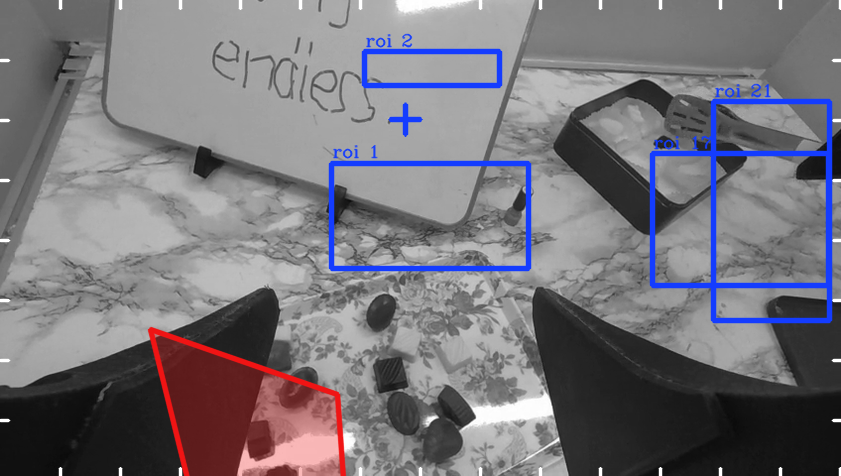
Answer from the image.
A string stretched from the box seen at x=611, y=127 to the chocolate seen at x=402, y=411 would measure 0.487 m.
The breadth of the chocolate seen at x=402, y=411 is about 0.026 m.
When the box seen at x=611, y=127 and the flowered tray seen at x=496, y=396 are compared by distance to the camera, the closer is the flowered tray.
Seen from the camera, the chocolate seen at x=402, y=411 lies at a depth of 0.358 m.
